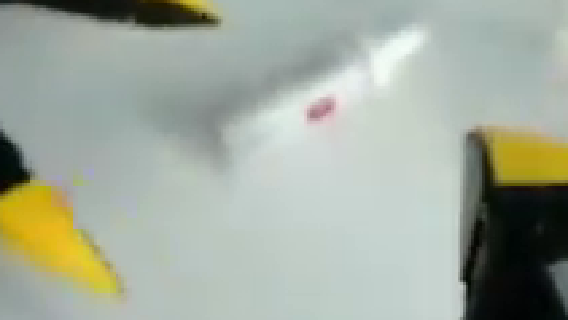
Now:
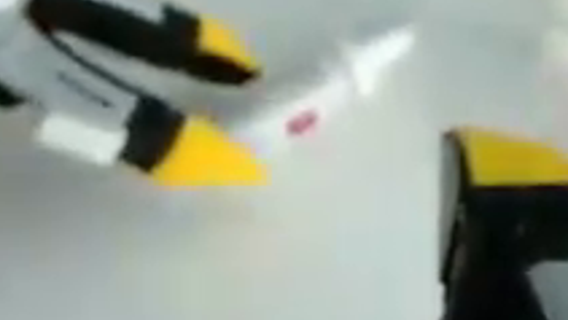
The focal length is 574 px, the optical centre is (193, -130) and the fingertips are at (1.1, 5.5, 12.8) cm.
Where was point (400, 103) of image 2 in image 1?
[415, 95]
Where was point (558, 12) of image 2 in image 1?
out of view
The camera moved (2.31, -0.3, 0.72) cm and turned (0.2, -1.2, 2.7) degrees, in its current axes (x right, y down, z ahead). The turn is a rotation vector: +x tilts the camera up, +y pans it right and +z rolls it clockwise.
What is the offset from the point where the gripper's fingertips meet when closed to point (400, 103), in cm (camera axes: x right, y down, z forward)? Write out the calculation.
Match in image 1: (415, 95)
Lens distortion: too large to triangulate
Estimated depth ≈ 24.3 cm
Right of the camera ≈ 9.8 cm
Down from the camera ≈ 11.1 cm
Offset = (right, down, depth) − fingertips = (9.8, 11.1, 24.3) − (1.1, 5.5, 12.8) = (8.7, 5.6, 11.5) cm
Would the fingertips close on that exact spot? no
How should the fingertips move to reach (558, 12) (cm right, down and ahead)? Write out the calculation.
Match in image 1: out of view, so can't triangulate
Estimated depth ≈ 20.5 cm
Right of the camera ≈ 15.7 cm
Down from the camera ≈ 6.1 cm
Offset = (right, down, depth) − fingertips = (15.7, 6.1, 20.5) − (1.1, 5.5, 12.8) = (14.6, 0.6, 7.7) cm
Would the fingertips close on that exact spot? no
